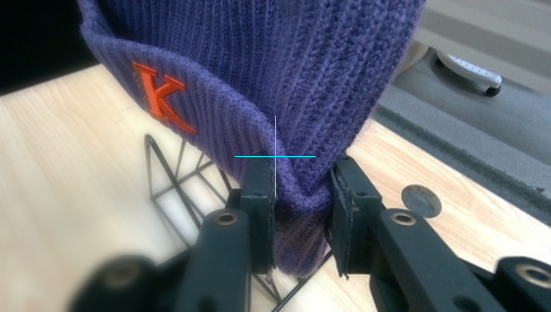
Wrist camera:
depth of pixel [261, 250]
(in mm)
75 millimeters
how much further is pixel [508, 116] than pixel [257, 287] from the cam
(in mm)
1123 millimeters
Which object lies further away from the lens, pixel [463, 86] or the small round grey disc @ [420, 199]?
pixel [463, 86]
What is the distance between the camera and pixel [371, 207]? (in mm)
74 millimeters
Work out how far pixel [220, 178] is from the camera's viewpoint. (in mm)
362 millimeters
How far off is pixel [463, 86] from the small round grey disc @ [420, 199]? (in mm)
1523 millimeters
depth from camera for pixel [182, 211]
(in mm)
329 millimeters
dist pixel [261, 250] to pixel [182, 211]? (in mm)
277 millimeters
